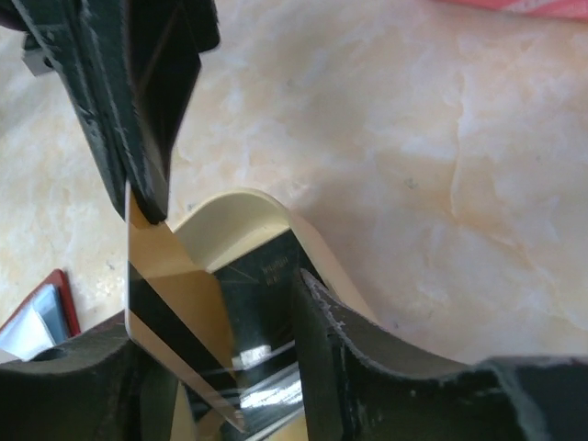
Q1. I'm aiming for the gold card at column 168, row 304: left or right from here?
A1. Left, that's it.

